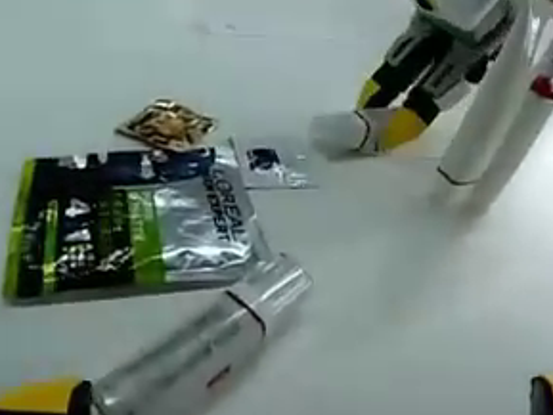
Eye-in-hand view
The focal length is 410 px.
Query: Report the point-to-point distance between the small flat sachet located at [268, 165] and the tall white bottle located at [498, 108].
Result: 17.7 centimetres.
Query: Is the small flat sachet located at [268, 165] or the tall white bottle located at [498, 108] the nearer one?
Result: The tall white bottle.
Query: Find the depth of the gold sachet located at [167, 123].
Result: 32.3 centimetres.
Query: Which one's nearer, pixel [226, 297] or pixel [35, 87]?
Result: Pixel [226, 297].
